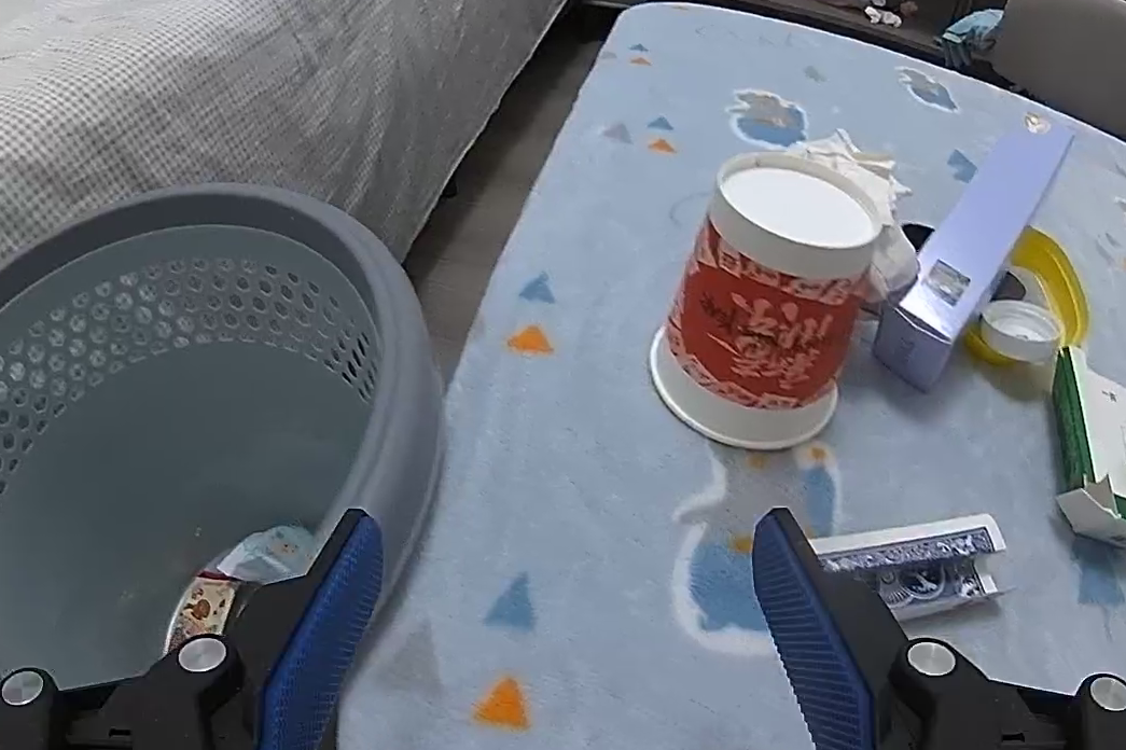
width across the red-and-white paper cup (inches): 2.2
distance the grey perforated plastic basket at pixel (195, 371) to the red-and-white paper cup at pixel (752, 347) (inches): 11.4
farther of the red-and-white paper cup and the grey perforated plastic basket: grey perforated plastic basket
